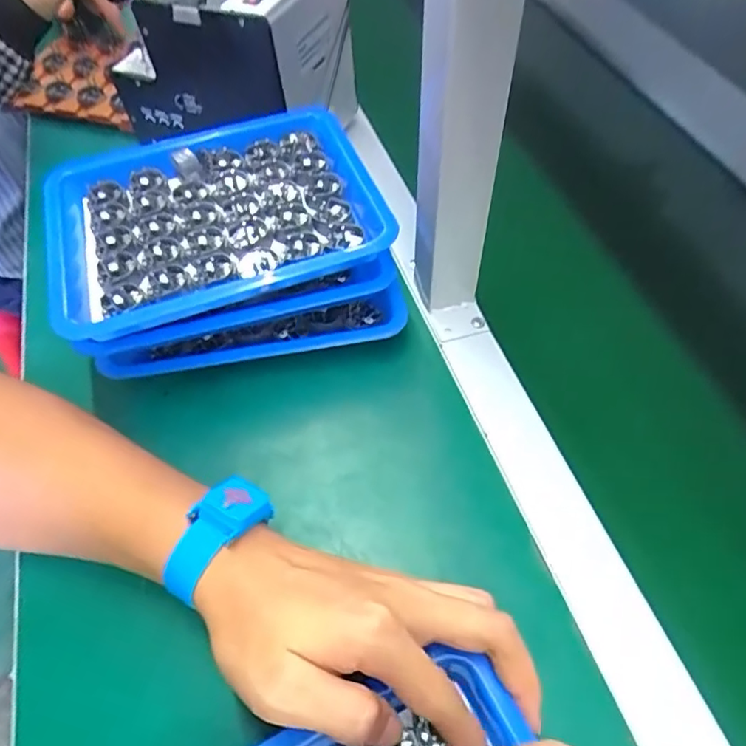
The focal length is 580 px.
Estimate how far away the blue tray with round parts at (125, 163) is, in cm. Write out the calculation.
Edges: (46, 305), (396, 218)
True size ≈ 25.1 cm
Size in the image = √((396 − 46)² + (305 − 218)²) = 361 px
Distance = focal length × true size ÷ size in the image = 580 × 25.1 ÷ 361 = 40.3 cm
